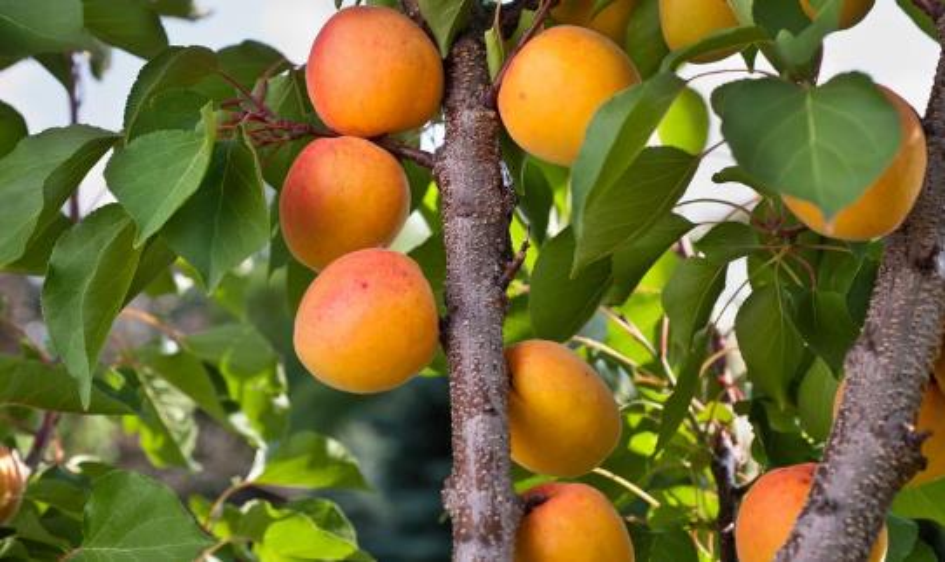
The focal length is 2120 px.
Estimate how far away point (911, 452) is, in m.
0.657
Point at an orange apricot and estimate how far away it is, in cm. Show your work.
Location: (881, 192)
Endpoints: (832, 236), (924, 133)
Size in the image = sqrt((924 - 832)^2 + (236 - 133)^2) = 138 px
Actual size ≈ 4.2 cm
Depth = focal length * actual size / size in the image = 2120 * 4.2 / 138 = 64.5 cm
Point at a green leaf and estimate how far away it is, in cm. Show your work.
Location: (88, 288)
Endpoints: (82, 404), (108, 205)
Size in the image = sqrt((108 - 82)^2 + (404 - 205)^2) = 201 px
Actual size ≈ 7.1 cm
Depth = focal length * actual size / size in the image = 2120 * 7.1 / 201 = 74.9 cm
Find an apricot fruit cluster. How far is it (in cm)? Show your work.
Location: (363, 203)
Endpoints: (356, 391), (367, 7)
Size in the image = sqrt((367 - 356)^2 + (391 - 7)^2) = 384 px
Actual size ≈ 13.5 cm
Depth = focal length * actual size / size in the image = 2120 * 13.5 / 384 = 74.5 cm
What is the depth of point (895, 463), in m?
0.654
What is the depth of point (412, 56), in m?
0.746
